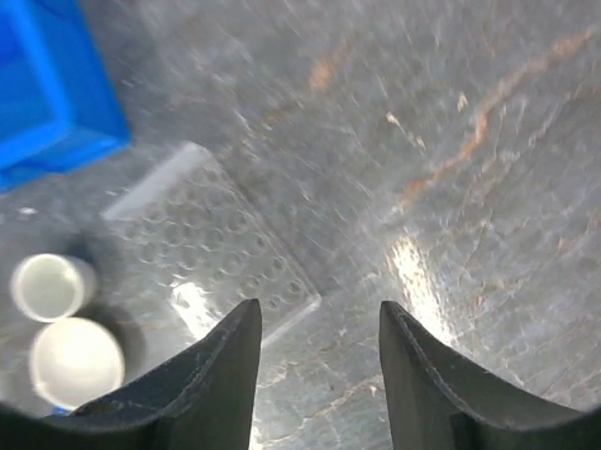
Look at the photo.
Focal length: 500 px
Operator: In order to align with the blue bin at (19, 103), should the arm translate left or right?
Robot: left
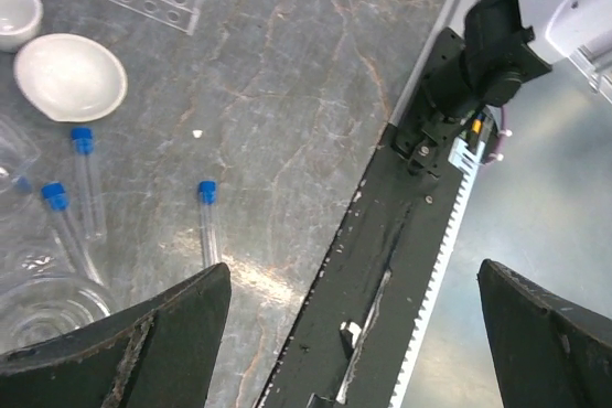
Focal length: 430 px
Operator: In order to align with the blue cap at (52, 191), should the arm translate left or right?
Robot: left
